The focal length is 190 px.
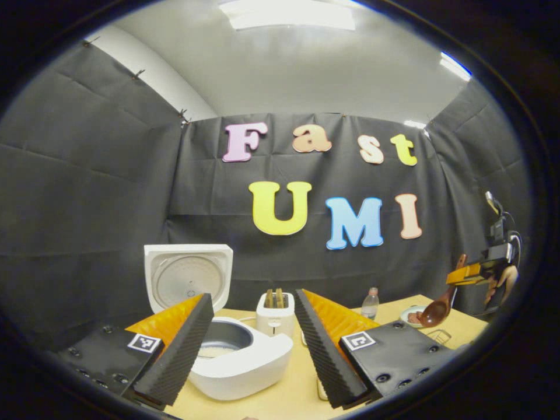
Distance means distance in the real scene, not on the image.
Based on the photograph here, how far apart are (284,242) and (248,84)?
106.01 inches

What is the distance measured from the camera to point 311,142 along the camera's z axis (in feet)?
3.556

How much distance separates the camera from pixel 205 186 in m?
1.075

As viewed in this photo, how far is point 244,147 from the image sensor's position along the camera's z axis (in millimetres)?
1131

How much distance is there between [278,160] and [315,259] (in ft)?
2.203

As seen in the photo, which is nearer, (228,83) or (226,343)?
(226,343)

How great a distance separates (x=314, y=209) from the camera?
99.6 centimetres

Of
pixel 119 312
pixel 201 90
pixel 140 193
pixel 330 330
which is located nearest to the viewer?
pixel 330 330

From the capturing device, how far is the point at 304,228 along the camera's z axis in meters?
0.976

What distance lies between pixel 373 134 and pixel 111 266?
175.5cm

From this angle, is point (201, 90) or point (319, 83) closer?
point (319, 83)

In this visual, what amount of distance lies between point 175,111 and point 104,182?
916mm

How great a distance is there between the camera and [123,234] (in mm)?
672

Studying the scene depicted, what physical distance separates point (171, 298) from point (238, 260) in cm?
57.0

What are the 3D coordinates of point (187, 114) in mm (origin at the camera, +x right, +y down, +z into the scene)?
(-765, -964, 1273)

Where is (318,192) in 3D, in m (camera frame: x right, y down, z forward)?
(0.217, -0.111, 1.013)

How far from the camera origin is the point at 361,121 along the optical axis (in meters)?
1.103

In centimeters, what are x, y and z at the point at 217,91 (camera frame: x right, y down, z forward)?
(-92.8, -221.5, 234.5)

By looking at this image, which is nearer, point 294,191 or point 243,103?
point 294,191

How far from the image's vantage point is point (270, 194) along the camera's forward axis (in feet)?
3.364

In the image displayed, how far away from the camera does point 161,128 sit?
0.957 meters

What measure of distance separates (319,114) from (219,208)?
3.301ft

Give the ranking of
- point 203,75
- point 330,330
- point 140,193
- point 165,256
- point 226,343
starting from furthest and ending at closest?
point 203,75 → point 140,193 → point 226,343 → point 165,256 → point 330,330
